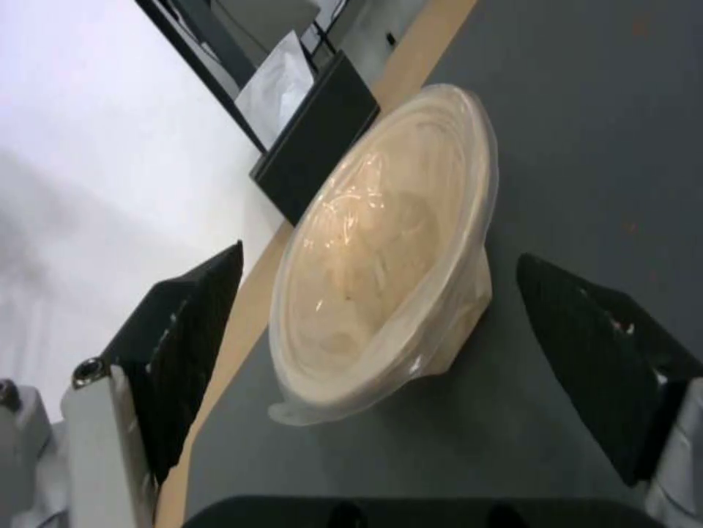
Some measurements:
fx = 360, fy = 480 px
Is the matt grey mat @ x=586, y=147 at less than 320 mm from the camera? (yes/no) Yes.
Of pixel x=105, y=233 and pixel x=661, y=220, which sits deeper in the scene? Pixel x=105, y=233.
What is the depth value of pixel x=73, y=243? 565 mm.
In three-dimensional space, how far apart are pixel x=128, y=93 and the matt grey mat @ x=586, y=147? 635 mm.
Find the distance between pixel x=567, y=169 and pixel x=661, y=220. 60 mm.
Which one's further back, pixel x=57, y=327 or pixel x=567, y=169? Pixel x=57, y=327.
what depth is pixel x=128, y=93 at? 567 mm.
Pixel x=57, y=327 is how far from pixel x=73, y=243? 106 mm.
